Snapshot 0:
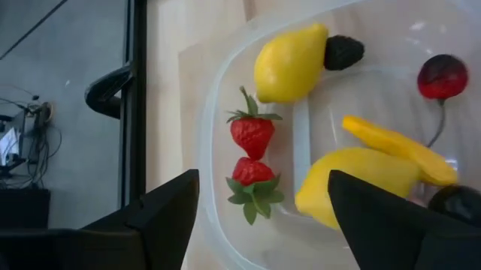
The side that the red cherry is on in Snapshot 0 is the right.
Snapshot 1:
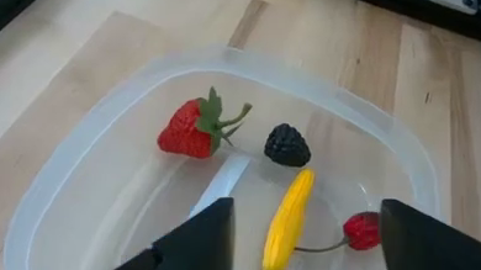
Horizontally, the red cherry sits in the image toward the right.
